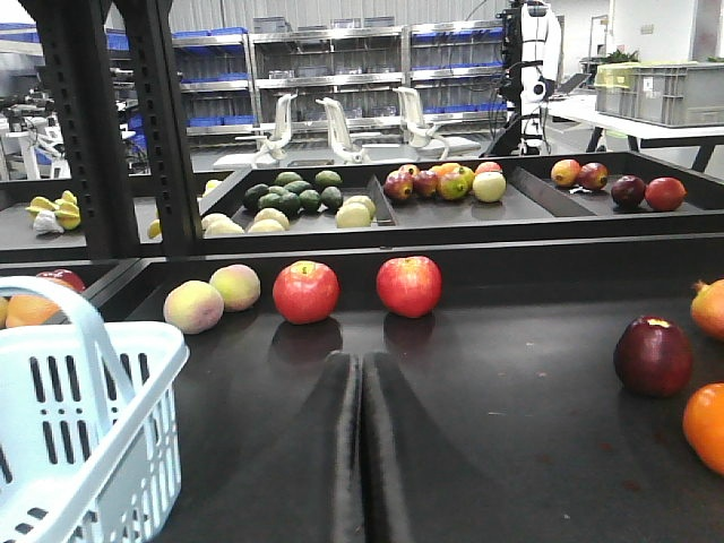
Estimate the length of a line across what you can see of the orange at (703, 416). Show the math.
Actual span: about 6.6 cm
Edge pixels: (703, 386), (703, 463)
Span in the image = 463 - 386 = 77 px
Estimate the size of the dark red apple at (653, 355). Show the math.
Actual span: about 8.1 cm
Edge pixels: (647, 395), (660, 318)
Span in the image = sqrt((660 - 647)^2 + (395 - 318)^2) = 78 px
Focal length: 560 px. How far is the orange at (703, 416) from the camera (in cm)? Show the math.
Distance from the camera = focal length * actual span / span in the image = 560 * 6.6 / 77 = 48.0 cm
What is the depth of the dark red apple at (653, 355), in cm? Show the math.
Distance from the camera = focal length * actual span / span in the image = 560 * 8.1 / 78 = 58.2 cm
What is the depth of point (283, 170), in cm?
171.2
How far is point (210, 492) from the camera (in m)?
0.511
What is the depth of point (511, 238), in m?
1.021
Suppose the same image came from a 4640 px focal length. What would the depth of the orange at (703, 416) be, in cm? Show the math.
Distance from the camera = focal length * actual span / span in the image = 4640 * 6.6 / 77 = 397.7 cm
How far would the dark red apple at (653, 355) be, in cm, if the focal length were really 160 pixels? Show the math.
Distance from the camera = focal length * actual span / span in the image = 160 * 8.1 / 78 = 16.6 cm
